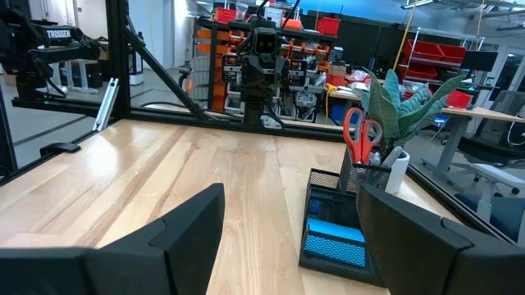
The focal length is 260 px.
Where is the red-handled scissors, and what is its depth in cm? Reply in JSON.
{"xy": [365, 140], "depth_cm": 42.7}
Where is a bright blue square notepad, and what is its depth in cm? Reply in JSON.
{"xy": [340, 251], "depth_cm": 32.5}
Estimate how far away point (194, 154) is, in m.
0.560
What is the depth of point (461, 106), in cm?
238.8
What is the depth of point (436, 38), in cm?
459.1
